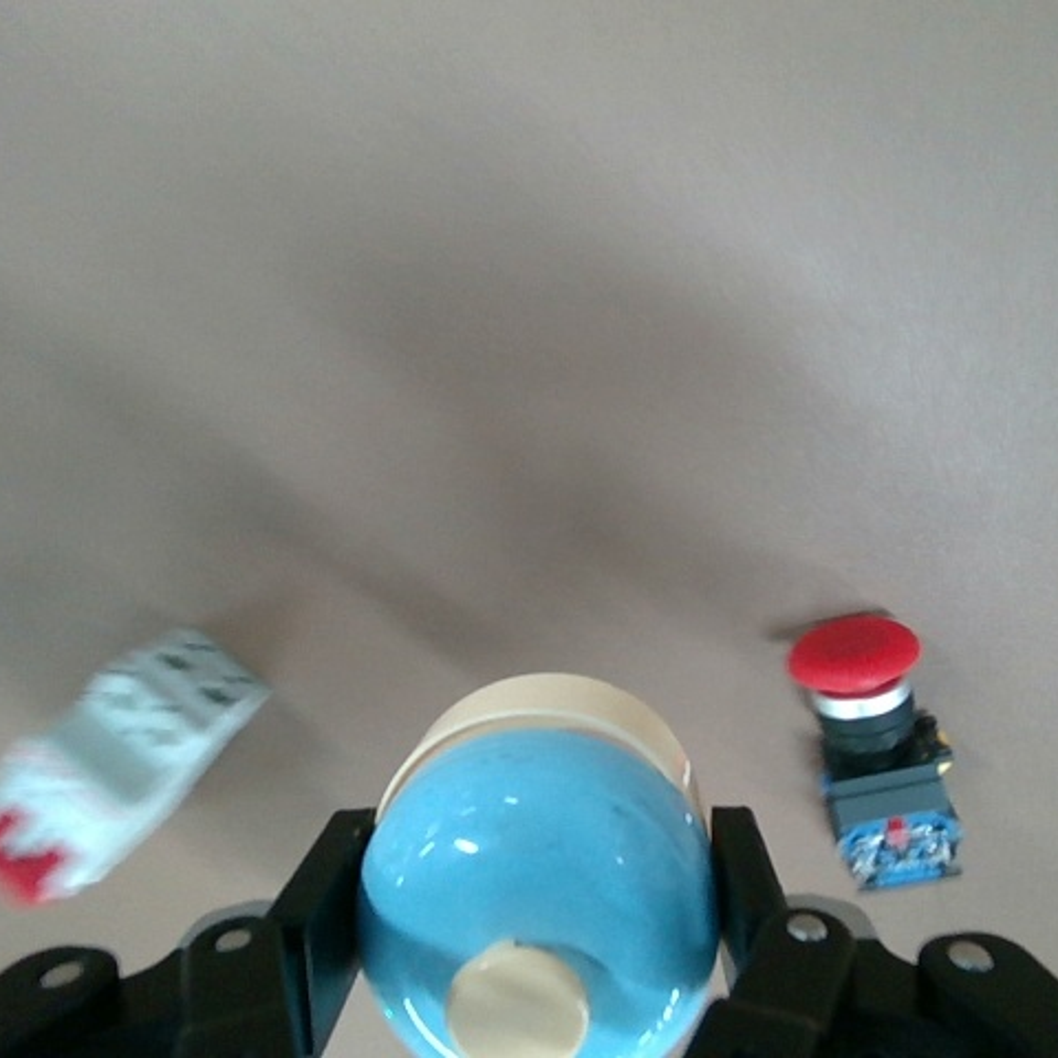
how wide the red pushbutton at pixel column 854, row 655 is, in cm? 3.6
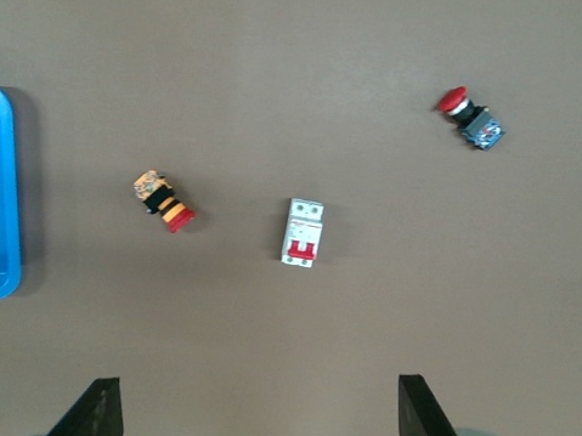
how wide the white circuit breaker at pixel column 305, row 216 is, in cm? 4.0
